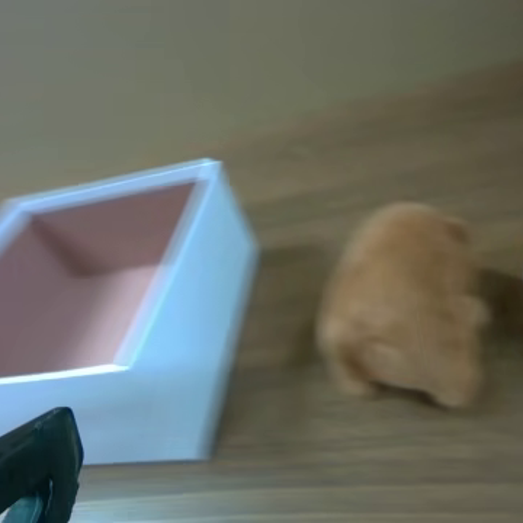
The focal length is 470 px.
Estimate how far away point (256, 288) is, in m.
0.372
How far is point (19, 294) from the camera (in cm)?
38.0
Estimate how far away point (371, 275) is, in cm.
23.6
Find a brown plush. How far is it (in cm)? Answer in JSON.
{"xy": [401, 314], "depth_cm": 22.7}
